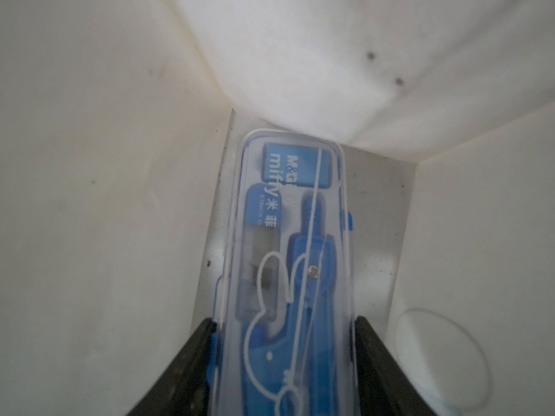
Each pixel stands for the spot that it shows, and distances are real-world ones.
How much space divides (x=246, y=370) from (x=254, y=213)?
52 millimetres

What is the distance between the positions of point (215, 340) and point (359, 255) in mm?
93

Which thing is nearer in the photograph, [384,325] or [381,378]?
[381,378]

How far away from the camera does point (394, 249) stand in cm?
14.1

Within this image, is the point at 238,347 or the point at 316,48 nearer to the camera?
the point at 316,48

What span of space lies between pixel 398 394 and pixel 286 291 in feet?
0.143

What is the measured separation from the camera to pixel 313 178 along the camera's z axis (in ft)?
0.329

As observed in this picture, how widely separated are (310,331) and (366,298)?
0.231 ft

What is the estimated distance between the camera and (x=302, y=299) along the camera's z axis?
3.55 inches

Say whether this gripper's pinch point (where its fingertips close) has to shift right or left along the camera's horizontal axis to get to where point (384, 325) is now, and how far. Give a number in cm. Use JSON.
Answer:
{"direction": "right", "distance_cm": 6.2}

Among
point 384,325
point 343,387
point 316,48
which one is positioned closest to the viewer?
point 316,48

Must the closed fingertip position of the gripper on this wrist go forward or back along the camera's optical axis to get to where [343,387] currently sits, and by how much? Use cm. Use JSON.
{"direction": "back", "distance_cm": 1.7}

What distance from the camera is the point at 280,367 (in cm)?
8.2

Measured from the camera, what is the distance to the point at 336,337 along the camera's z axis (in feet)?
0.278

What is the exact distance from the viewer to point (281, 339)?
3.35 inches

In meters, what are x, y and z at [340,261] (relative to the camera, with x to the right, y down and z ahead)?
(0.026, 0.020, 0.096)

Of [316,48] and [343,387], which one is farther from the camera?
[343,387]

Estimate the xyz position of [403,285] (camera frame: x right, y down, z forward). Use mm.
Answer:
(72, 41, 134)

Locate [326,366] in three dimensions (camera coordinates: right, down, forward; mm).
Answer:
(17, 51, 81)

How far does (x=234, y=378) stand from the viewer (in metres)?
0.080

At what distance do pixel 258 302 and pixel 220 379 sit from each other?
2.5 cm

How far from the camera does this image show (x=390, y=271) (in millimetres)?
141

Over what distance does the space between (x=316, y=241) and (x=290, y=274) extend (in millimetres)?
16

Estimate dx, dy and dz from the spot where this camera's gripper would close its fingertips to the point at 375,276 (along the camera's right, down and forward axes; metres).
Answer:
(0.057, -0.010, 0.045)

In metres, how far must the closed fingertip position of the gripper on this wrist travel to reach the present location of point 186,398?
0.042

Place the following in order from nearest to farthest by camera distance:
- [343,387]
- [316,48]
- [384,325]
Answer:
1. [316,48]
2. [343,387]
3. [384,325]

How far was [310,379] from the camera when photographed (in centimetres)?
8.1
